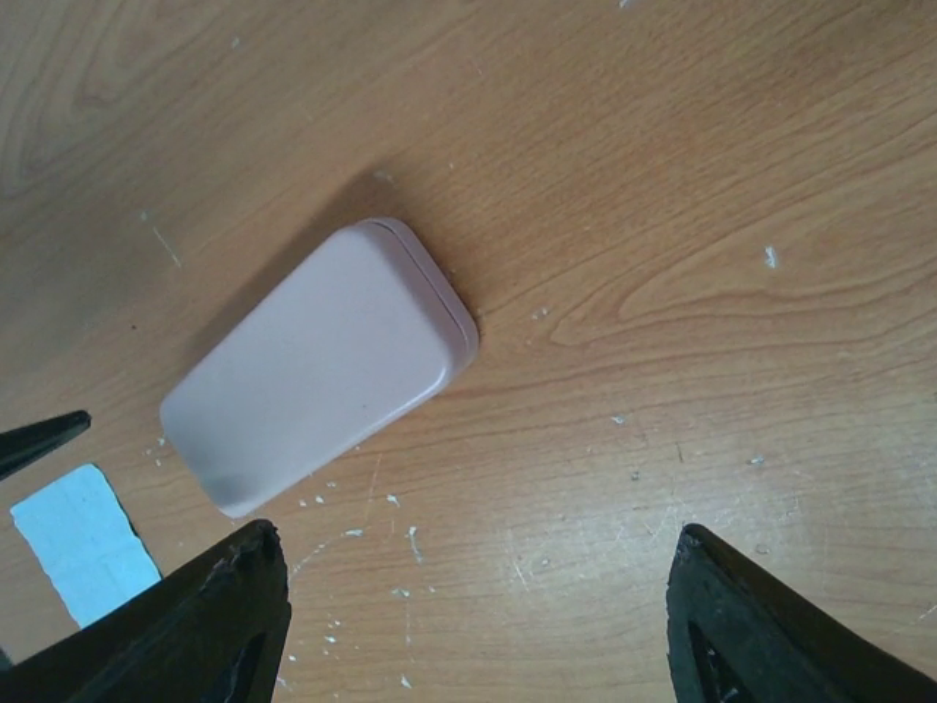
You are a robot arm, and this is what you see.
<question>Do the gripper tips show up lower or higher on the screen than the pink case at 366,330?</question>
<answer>Lower</answer>
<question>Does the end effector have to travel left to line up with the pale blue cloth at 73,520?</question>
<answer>Yes</answer>
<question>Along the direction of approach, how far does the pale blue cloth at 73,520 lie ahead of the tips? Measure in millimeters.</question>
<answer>224 mm</answer>
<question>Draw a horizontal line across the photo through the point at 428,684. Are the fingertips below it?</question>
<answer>No</answer>
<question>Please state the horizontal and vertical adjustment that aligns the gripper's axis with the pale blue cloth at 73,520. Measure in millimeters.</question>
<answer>Left: 283 mm, down: 220 mm</answer>
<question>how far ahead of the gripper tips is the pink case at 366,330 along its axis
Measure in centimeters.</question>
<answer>11.8 cm</answer>
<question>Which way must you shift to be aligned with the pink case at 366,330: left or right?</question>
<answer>Left</answer>
